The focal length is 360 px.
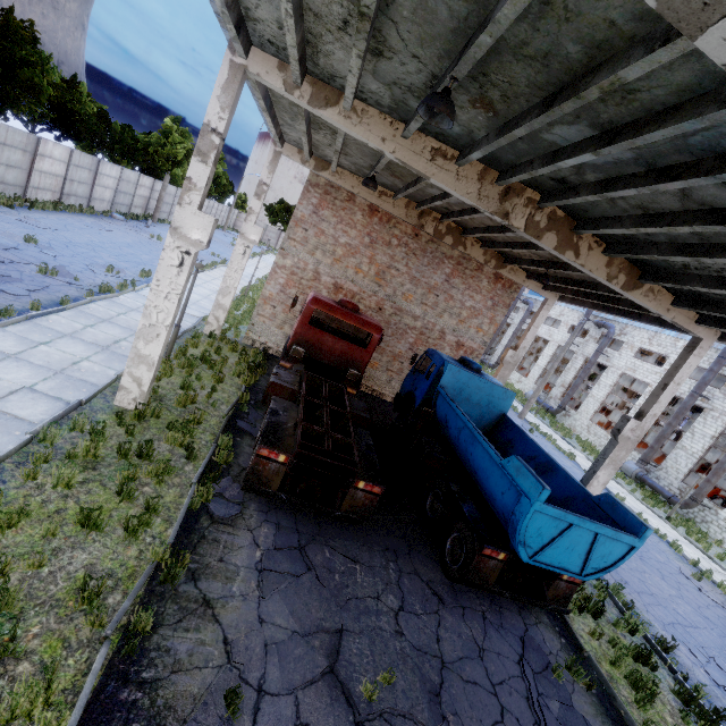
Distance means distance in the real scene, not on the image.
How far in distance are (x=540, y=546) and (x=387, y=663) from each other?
3.55 metres

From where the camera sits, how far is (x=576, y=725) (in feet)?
20.7

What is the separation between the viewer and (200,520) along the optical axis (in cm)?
668

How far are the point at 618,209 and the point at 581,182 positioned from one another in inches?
38.2

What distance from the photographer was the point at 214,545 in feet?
20.8

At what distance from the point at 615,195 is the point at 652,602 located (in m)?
12.8

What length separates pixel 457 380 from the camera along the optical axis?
12.1 meters

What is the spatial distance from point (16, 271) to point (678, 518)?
117 feet

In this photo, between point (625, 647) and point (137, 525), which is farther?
point (625, 647)

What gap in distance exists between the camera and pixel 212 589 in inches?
222

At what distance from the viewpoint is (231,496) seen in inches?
297

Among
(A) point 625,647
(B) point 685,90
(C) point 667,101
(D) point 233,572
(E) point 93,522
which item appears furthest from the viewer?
(A) point 625,647

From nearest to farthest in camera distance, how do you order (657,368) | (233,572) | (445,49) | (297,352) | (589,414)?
(445,49)
(233,572)
(297,352)
(657,368)
(589,414)

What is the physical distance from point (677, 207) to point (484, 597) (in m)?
8.56

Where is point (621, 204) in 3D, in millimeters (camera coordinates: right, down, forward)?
(4871, -2987, 6852)

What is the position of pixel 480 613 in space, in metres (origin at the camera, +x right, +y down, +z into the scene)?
(2.50, 5.33, 7.74)

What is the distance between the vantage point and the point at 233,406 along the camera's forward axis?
1062 centimetres

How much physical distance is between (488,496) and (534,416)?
27.3 metres

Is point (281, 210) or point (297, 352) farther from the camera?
point (281, 210)

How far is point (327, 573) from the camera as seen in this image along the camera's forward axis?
22.4 ft

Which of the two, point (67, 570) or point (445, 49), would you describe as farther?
point (67, 570)

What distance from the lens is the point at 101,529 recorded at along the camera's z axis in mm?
5699

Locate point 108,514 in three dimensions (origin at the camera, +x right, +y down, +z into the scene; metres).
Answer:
(-4.19, 2.49, 5.97)
